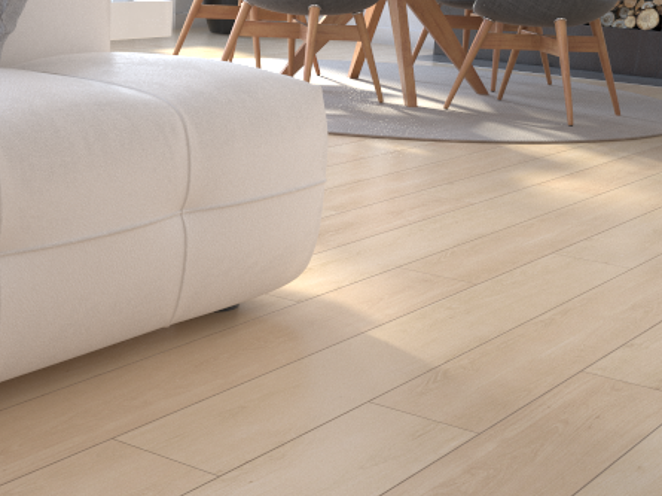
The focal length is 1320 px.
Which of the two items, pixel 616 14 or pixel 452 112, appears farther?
pixel 616 14

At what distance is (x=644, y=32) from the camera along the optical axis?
6.98 m

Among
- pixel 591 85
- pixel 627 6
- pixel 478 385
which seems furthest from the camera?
pixel 627 6

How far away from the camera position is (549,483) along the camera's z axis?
1.74m

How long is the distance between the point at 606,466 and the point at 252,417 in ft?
1.58

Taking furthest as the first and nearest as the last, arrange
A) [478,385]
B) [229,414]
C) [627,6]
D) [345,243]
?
[627,6] > [345,243] > [478,385] > [229,414]

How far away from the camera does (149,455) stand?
1.71 metres

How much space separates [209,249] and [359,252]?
2.64 feet

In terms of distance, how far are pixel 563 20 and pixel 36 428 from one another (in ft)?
11.9

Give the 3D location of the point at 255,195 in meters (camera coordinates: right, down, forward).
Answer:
(-0.13, -0.09, 2.19)

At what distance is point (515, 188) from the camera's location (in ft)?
12.3

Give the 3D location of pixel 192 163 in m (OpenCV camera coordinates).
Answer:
(-0.22, -0.13, 2.05)

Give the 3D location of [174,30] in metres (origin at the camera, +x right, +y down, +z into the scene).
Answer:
(-0.98, -1.36, 8.23)

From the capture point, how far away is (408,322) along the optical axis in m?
2.39

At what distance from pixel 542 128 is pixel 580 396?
289cm

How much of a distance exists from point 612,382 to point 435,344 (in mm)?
296

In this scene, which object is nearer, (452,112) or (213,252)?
(213,252)

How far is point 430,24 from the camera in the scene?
565 cm

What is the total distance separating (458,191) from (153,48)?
375 centimetres

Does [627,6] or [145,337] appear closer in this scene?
[145,337]

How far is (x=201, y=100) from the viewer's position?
82.4 inches

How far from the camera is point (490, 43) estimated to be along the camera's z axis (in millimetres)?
5178

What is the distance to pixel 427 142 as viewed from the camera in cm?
445
